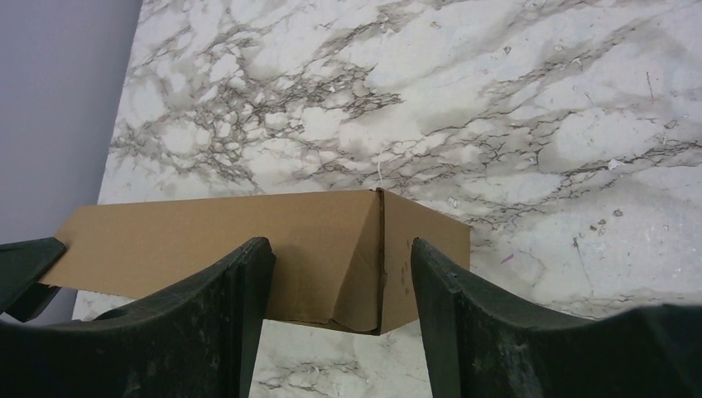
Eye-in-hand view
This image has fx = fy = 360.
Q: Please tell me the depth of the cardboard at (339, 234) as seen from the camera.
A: About 5.7 inches from the camera.
